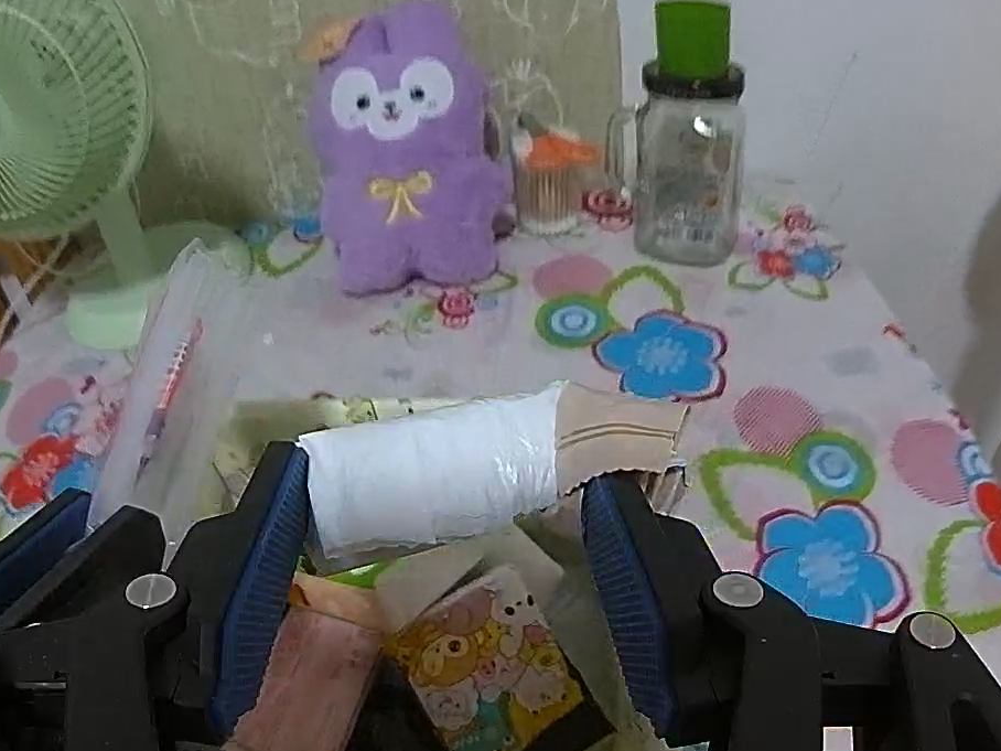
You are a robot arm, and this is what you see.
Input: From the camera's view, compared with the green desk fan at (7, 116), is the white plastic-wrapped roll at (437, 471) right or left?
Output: right
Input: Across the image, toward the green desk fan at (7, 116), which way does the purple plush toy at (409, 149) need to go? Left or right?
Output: left
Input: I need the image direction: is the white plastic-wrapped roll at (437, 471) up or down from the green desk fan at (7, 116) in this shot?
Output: down
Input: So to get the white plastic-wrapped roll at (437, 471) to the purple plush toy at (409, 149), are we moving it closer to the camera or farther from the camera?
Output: farther
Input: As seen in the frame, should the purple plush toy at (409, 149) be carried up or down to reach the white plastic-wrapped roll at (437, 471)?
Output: down
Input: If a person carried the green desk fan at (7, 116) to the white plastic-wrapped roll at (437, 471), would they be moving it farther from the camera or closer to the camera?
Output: closer
